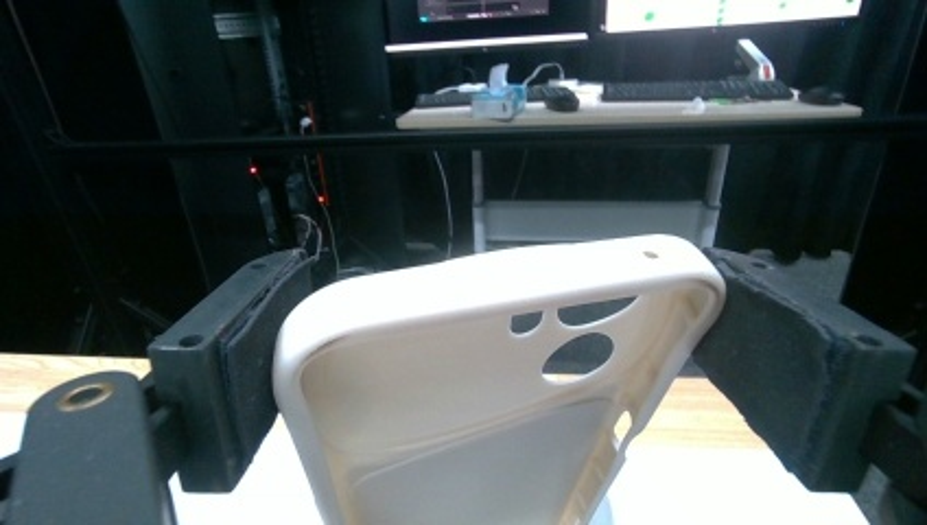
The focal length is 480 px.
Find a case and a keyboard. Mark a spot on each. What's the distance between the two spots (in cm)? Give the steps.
Case: at (449, 436), depth: about 9.4 cm
Keyboard: at (737, 88), depth: about 118.3 cm
Gap in the image plane: about 83.8 cm
Depth gap = 118.3 - 9.4 = 108.9 cm
Total distance = sqrt(gap in the image plane^2 + depth gap^2) = sqrt(83.8^2 + 108.9^2) = 137.4 cm
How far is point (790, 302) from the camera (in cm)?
7.7
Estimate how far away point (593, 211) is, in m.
1.635
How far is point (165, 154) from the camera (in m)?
1.133
